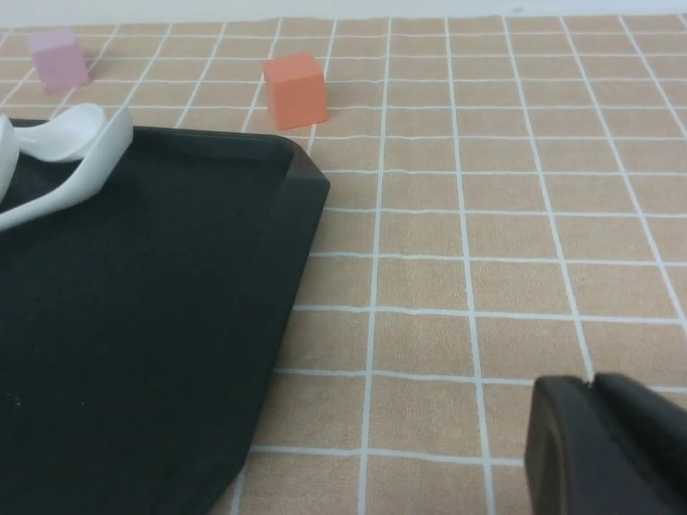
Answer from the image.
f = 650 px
The orange cube at column 295, row 90 measures 0.04 meters across.
The z-distance from the camera to the orange cube at column 295, row 90 is 0.43 meters.
The z-distance from the camera to the tray at column 65, row 357 is 0.31 meters.
Along the camera's viewing axis, the small pink cube at column 59, row 59 is 0.49 meters out.
The real width of the small pink cube at column 59, row 59 is roughly 0.04 meters.
Between the orange cube at column 295, row 90 and the small pink cube at column 59, row 59, the distance is 0.19 meters.
